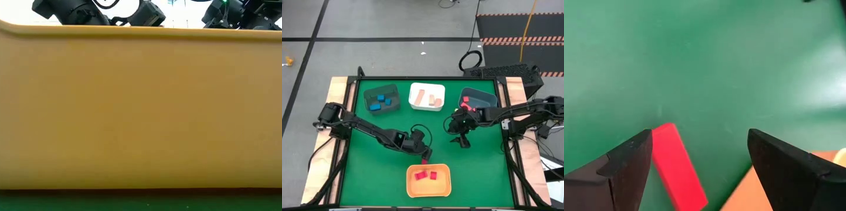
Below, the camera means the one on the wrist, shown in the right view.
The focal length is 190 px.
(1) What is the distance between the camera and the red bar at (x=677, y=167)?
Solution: ~149 millimetres
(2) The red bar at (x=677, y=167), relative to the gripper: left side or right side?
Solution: left
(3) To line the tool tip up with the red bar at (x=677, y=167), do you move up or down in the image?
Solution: down
